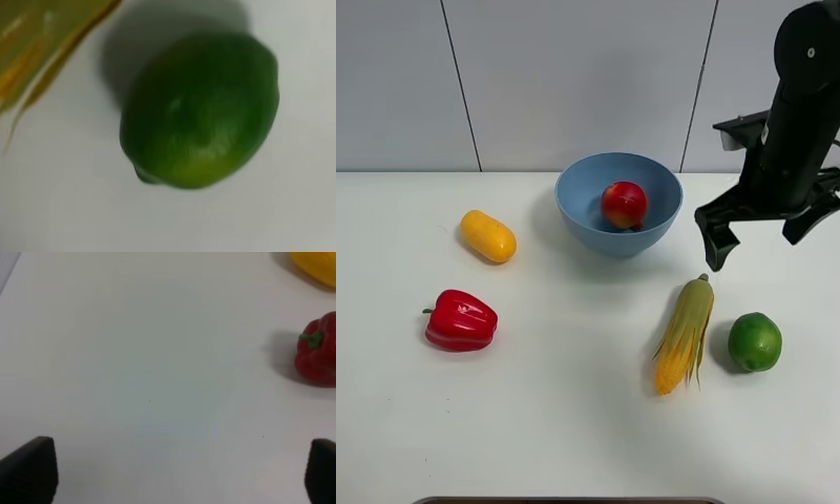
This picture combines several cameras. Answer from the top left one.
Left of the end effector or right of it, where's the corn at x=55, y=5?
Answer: To line up with the corn at x=55, y=5, the gripper must shift left.
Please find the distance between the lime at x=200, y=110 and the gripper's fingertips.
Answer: The lime at x=200, y=110 sits 10.4 cm from the gripper's fingertips.
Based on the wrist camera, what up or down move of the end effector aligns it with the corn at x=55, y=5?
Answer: According to the wrist camera, the corn at x=55, y=5 sits relative to the claw's center line at 0.5 cm up.
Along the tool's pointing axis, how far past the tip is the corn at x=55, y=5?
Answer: To be level with the corn at x=55, y=5, the gripper must still advance 11.3 cm.
